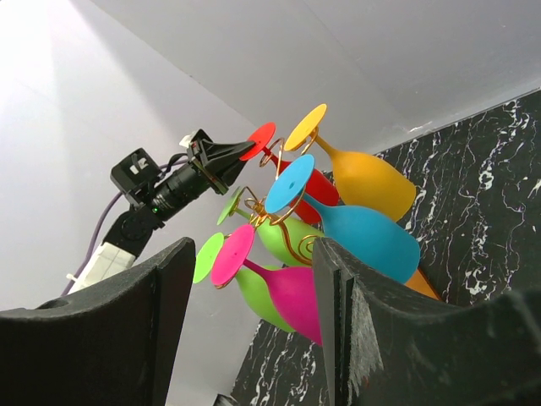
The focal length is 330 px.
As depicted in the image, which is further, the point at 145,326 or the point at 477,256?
the point at 477,256

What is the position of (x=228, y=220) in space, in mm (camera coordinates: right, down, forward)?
(-122, 41, 961)

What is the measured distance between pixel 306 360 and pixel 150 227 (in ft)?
1.374

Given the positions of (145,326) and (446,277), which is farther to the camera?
(446,277)

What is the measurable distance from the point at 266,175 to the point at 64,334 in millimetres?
1006

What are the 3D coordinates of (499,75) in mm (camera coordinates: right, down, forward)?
(434, -248, 626)

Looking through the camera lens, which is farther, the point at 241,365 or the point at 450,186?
the point at 241,365

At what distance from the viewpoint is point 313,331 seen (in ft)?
1.232

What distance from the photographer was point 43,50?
0.786 metres

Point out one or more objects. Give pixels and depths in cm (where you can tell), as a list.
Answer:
- red glass [314, 188]
- rack [288, 238]: 46.4 cm

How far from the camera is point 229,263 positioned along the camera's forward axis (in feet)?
1.179

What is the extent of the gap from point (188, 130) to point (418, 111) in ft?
1.978

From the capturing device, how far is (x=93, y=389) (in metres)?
0.065

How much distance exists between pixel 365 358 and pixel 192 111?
968 millimetres

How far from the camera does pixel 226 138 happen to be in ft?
3.283

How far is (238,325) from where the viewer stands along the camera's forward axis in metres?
0.923

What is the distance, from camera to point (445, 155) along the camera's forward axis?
68.9cm

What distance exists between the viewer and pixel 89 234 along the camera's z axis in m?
0.778
